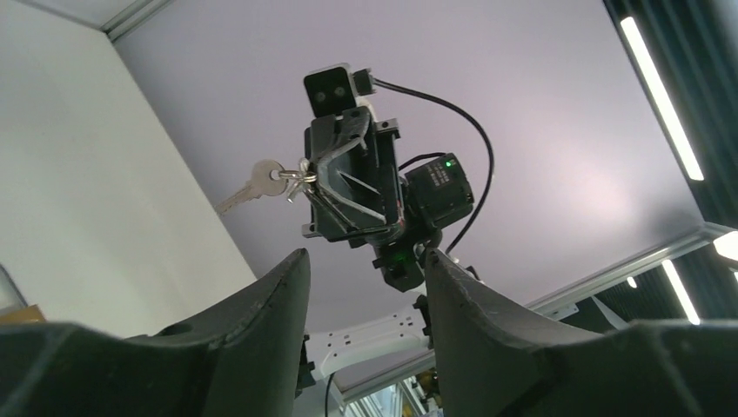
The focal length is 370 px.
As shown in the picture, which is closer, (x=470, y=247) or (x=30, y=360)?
(x=30, y=360)

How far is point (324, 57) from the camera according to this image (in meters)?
0.827

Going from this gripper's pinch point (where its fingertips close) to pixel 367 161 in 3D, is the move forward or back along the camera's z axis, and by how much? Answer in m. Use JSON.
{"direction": "forward", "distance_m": 0.137}

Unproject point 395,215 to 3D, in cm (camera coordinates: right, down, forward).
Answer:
(1.8, 0.3, 27.0)

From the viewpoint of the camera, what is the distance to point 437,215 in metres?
0.357

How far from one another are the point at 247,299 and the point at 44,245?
525mm

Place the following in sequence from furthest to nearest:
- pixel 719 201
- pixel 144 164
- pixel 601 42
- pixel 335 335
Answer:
pixel 719 201 → pixel 601 42 → pixel 144 164 → pixel 335 335

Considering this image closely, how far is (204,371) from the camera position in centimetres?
5.2

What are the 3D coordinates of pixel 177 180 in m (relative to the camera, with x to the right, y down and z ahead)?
(-0.402, -0.062, 0.771)

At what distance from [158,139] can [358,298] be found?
0.572m

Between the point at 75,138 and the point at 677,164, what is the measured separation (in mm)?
1151

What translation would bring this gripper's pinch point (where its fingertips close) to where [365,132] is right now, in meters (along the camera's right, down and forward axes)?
(-0.002, -0.079, 0.144)

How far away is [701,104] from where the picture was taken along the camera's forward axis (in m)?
2.292

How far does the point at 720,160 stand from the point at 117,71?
10.488 ft

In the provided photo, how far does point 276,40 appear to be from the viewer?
829mm

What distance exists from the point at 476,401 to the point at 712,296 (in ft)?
12.702

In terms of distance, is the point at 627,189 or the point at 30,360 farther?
the point at 627,189

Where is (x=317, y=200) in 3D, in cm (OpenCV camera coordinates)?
(-3.1, -0.6, 21.6)

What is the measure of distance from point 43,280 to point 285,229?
502 mm

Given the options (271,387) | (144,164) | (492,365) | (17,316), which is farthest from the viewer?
(144,164)

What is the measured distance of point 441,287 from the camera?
107mm

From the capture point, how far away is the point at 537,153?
32.39 inches

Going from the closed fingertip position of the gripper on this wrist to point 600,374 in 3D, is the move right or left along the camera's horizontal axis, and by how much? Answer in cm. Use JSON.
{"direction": "right", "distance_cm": 2.6}

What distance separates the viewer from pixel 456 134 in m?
0.838

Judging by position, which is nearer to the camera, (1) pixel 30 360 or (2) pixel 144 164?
(1) pixel 30 360

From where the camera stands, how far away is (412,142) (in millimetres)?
844

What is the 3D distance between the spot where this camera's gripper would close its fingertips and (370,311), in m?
0.809
